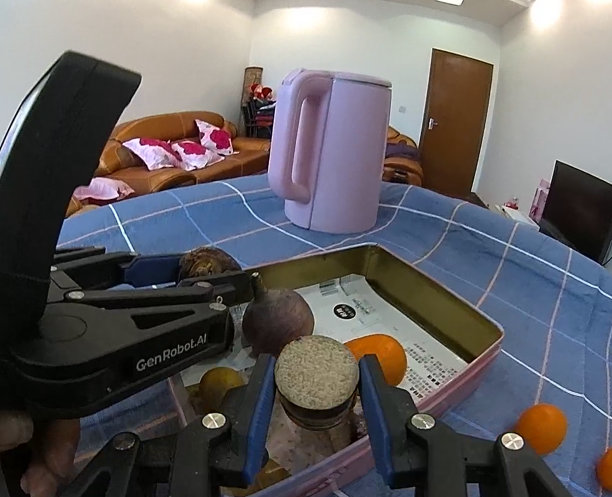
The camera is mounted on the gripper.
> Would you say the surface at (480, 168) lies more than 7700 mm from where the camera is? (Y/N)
N
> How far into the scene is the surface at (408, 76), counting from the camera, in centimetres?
353.7
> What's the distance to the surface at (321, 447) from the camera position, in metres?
0.143
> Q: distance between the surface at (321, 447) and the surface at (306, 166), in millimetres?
316
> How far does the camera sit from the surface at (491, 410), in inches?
6.4
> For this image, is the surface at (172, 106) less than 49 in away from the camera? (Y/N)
N
